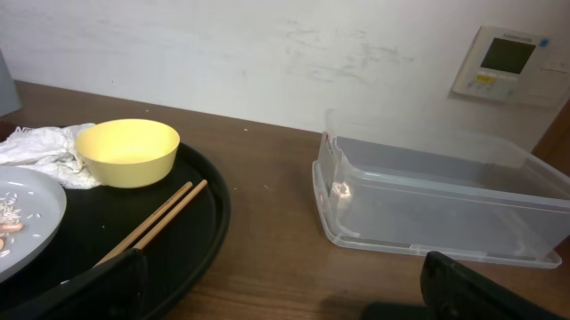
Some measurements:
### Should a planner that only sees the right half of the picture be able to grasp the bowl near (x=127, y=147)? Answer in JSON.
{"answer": "no"}

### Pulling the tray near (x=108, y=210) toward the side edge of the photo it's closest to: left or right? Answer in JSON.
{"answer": "left"}

